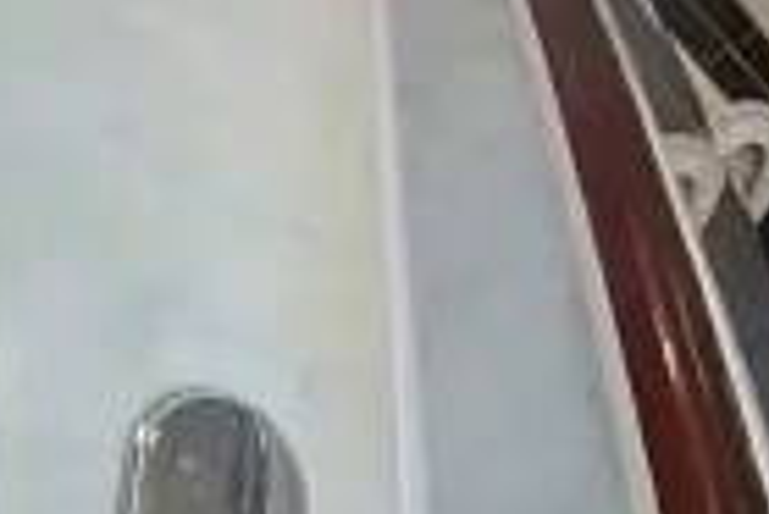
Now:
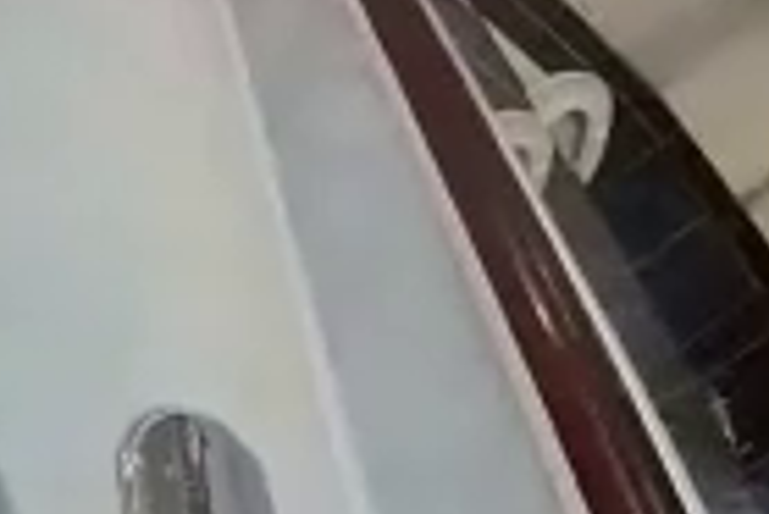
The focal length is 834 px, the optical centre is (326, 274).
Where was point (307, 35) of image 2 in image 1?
[455, 6]
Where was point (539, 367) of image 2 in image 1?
[651, 413]
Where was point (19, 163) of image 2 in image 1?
[100, 94]
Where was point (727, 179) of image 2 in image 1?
out of view
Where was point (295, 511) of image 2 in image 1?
out of view
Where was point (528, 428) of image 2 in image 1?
[620, 489]
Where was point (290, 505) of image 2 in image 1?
out of view
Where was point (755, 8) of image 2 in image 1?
out of view
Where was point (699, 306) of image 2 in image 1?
out of view
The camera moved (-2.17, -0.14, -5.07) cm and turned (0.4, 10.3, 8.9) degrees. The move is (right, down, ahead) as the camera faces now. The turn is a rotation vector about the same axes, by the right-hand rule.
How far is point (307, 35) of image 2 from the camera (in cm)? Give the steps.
Match in image 1: (455, 6)
Lens distortion: too large to triangulate
Depth by eye ≈ 51.4 cm
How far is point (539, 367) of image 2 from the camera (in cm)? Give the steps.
Match in image 1: (651, 413)
Lens distortion: too large to triangulate
Depth by eye ≈ 31.7 cm
